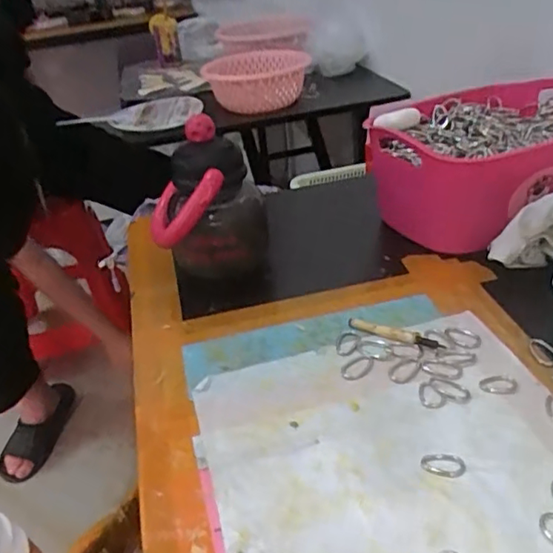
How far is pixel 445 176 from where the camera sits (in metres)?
0.62

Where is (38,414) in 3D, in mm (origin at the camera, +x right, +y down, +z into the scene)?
(-607, 351, 1495)

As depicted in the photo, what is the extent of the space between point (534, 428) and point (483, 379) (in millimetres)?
58

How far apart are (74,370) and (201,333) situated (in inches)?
50.80

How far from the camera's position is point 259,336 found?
571mm

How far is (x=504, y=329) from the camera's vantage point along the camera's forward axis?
0.53 metres

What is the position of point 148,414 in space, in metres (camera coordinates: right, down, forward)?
(-0.110, 0.119, 0.505)

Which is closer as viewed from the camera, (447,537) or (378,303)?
(447,537)

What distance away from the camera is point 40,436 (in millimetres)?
1552

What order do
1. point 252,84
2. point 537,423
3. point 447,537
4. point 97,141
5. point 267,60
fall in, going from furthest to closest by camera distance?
point 97,141 > point 267,60 > point 252,84 > point 537,423 > point 447,537

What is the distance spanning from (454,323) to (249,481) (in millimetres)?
245

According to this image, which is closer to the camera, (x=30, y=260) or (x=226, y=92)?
(x=226, y=92)

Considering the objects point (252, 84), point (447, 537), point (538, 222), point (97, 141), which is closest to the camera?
point (447, 537)

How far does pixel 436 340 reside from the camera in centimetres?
52.6

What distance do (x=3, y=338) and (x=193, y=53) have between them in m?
1.10

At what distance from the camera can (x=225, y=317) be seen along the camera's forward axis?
2.000 feet

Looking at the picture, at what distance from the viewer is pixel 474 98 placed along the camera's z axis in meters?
0.78

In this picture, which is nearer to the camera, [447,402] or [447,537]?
[447,537]

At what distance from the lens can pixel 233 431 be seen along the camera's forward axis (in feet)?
1.52

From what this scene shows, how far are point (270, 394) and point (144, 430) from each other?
10.9 centimetres

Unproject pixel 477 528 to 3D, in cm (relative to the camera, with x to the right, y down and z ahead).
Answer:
(12.5, 15.7, 36.5)

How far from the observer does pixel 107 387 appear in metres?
1.72

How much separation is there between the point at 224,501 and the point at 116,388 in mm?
1392
